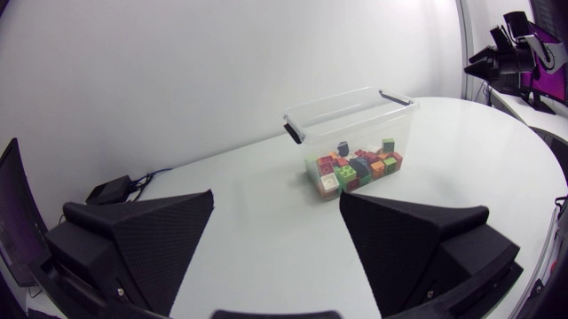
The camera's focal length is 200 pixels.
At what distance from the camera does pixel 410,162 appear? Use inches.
17.7 in
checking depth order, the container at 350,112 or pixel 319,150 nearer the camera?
Pixel 319,150
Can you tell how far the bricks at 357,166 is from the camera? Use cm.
39.6 cm
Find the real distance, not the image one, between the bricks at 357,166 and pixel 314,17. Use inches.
22.2 in
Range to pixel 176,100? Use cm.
64.9 cm
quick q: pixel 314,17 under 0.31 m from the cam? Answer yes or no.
No
